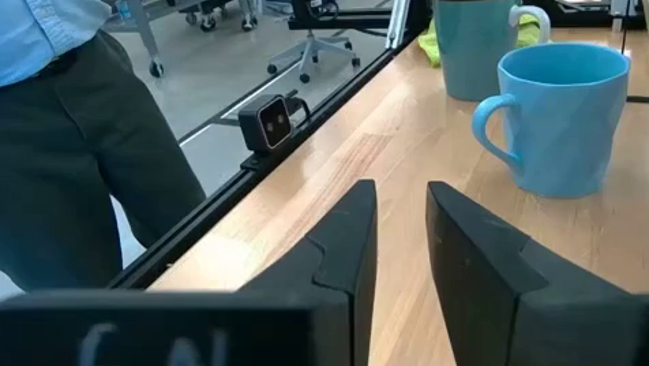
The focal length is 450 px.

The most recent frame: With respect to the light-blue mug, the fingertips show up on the left side of the frame.
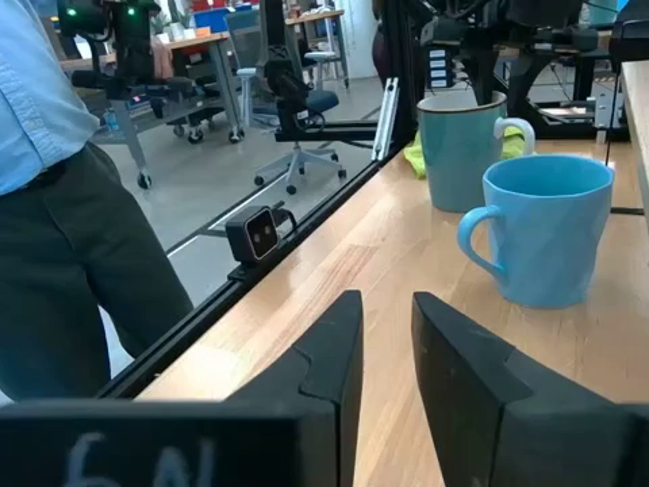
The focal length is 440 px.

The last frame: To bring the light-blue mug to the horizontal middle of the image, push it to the left.
